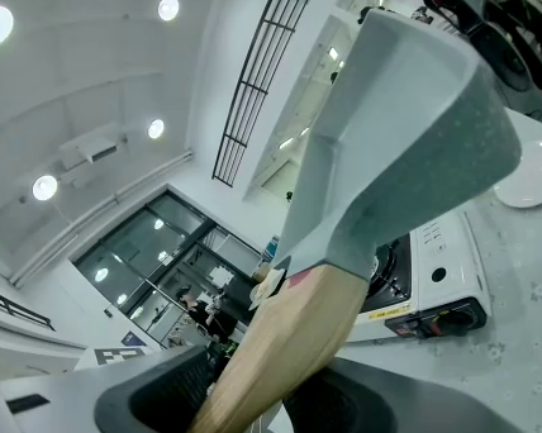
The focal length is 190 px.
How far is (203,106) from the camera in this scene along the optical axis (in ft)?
17.87

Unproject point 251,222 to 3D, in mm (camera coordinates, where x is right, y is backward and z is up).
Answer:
(-614, -6035, -171)

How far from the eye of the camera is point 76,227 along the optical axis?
3.40 meters

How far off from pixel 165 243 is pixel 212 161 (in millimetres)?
3258

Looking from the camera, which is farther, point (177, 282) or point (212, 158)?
point (212, 158)

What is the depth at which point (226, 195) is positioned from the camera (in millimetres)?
6441

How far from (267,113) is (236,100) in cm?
105.3

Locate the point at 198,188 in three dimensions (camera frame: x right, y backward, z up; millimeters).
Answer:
(-2401, -6196, 1007)

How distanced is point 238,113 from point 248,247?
12.722 ft

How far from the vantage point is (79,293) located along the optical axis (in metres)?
2.77

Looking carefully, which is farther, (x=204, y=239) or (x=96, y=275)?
(x=204, y=239)

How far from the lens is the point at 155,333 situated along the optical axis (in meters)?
3.21

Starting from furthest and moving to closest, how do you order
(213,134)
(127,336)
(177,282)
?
(213,134)
(177,282)
(127,336)

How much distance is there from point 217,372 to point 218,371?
0.165ft

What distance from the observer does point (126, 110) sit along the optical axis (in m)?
4.02

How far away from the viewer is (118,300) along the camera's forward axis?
3.35m

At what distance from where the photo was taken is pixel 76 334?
7.291ft

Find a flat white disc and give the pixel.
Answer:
[531, 175]
